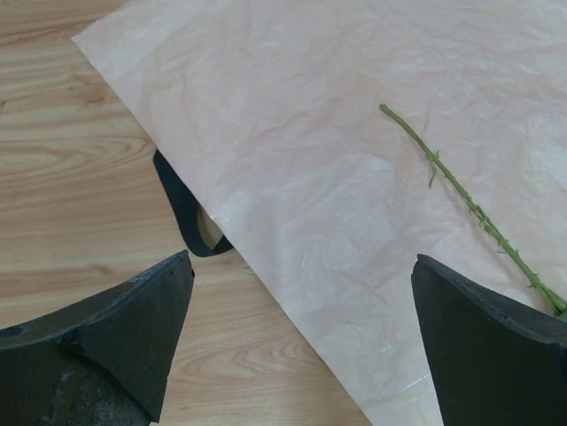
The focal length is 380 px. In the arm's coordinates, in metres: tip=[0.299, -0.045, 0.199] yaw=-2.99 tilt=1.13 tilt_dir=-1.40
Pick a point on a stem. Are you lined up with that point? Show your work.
Stem: at (560, 306)
Where the gripper would land if it went straight down: (311, 287)
Gap right in the image ≈ 0.203 m
Gap up in the image ≈ -0.016 m
Image right, in the arm's axes = (cos(yaw), sin(yaw)) = (cos(-2.99), sin(-2.99)) = (-0.989, -0.151)
Image up, in the arm's axes = (-sin(yaw), cos(yaw)) = (0.151, -0.989)
Move = gap right × image right + gap up × image up = 0.203 × (-0.989, -0.151) + (-0.016) × (0.151, -0.989) = (-0.203, -0.015) m
Goal = tip + move = (0.299, -0.045) + (-0.203, -0.015) = (0.096, -0.060) m
Distance to move = √((-0.203)² + (-0.015)²) = 0.204 m
Lined up (within 0.02 m)? 0.204 ≥ 0.02, so no
